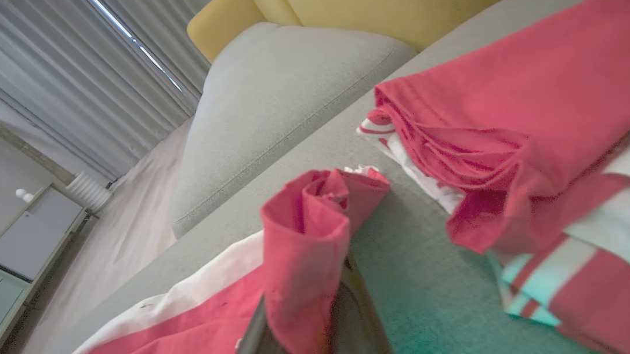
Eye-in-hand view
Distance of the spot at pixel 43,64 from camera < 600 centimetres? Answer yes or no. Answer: Yes
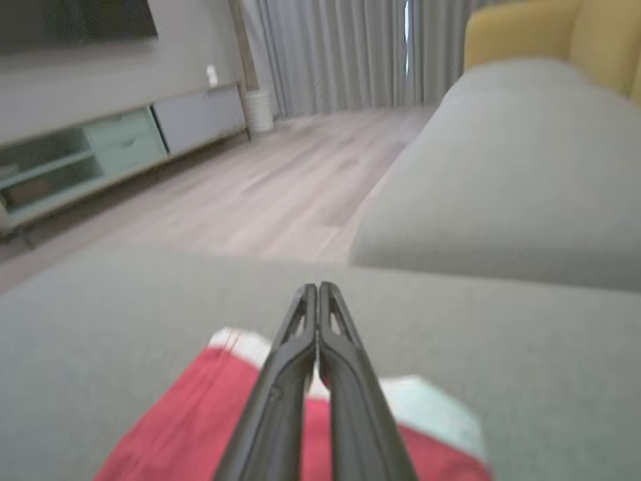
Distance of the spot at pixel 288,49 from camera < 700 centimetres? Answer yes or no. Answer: Yes
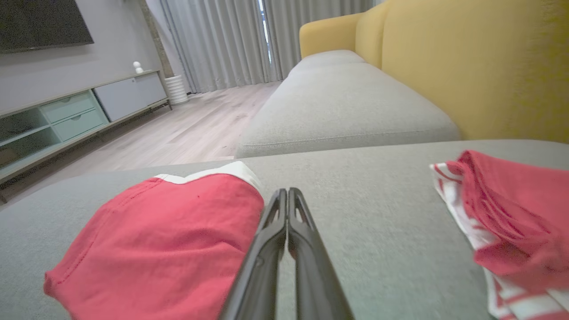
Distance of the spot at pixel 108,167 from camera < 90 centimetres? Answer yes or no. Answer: No
